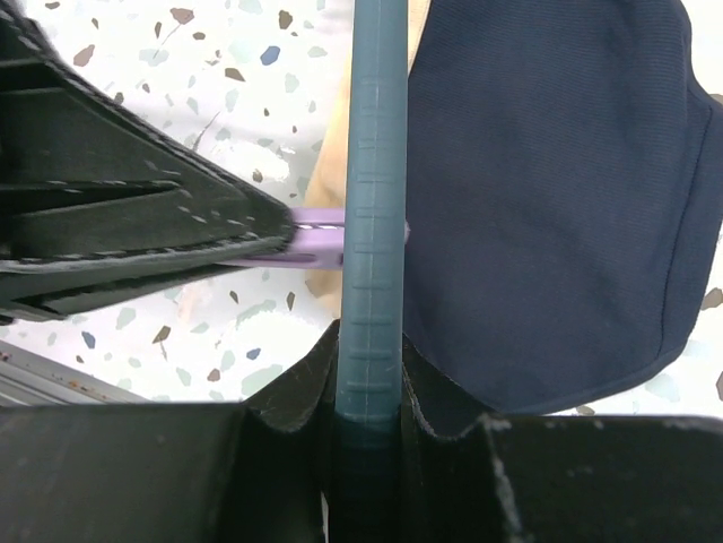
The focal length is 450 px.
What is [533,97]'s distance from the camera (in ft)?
0.866

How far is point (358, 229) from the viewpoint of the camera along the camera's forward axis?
78 millimetres

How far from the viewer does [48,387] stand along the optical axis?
34.9cm

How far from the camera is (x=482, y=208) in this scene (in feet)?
0.896

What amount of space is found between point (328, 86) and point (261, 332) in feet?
0.570

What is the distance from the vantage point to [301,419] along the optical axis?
0.069m

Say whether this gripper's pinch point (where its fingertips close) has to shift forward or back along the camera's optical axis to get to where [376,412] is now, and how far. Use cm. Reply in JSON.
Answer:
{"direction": "back", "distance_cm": 6.8}

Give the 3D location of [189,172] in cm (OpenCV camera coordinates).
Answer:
(-5.3, -3.1, 12.9)

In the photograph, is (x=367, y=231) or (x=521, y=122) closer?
(x=367, y=231)

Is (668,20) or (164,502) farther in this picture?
(668,20)

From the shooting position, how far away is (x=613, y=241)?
0.251 metres

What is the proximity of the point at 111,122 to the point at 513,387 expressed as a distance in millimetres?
240

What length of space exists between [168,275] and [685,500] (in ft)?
0.451

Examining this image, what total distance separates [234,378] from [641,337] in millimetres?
259

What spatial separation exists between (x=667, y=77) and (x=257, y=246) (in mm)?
244

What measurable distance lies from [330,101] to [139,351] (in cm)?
22.9

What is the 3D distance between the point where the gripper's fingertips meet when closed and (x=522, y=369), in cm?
15.4

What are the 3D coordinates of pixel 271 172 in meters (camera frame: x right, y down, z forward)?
(-0.069, -0.074, 0.309)

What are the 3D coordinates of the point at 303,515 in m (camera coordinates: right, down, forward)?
(-0.010, 0.035, 0.065)

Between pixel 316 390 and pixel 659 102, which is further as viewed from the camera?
pixel 659 102

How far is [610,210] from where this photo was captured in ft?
0.825

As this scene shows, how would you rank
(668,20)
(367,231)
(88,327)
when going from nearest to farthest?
(367,231)
(668,20)
(88,327)

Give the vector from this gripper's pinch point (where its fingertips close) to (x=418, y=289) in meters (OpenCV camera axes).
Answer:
(0.031, -0.011, 0.131)

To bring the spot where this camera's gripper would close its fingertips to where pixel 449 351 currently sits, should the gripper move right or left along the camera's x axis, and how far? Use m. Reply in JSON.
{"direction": "right", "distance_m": 0.050}

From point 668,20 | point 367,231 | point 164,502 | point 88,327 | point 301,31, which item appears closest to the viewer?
point 164,502

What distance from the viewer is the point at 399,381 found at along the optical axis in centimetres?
8.9

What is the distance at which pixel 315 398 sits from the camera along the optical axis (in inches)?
3.27
